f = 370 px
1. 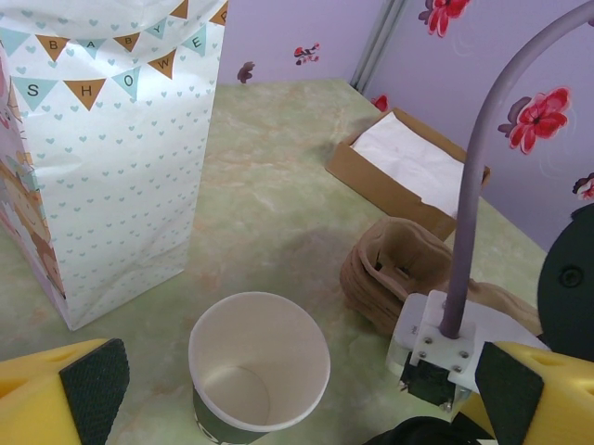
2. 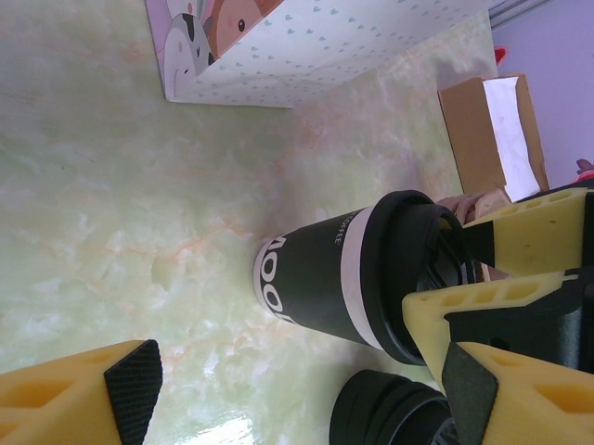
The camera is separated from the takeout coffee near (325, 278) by 19 cm.
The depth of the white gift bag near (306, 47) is 19 cm.
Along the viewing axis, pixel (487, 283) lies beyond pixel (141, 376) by 4 cm.
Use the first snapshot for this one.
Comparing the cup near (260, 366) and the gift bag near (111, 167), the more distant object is the cup.
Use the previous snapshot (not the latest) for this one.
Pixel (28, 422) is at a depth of 6 cm.
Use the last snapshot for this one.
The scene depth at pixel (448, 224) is 19 cm.
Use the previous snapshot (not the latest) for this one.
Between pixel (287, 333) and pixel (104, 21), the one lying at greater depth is pixel (287, 333).
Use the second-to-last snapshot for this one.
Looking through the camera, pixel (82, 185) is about 21 cm away.
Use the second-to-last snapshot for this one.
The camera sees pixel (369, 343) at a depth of 38 cm.
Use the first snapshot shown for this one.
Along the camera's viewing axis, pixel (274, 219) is 46 cm out.
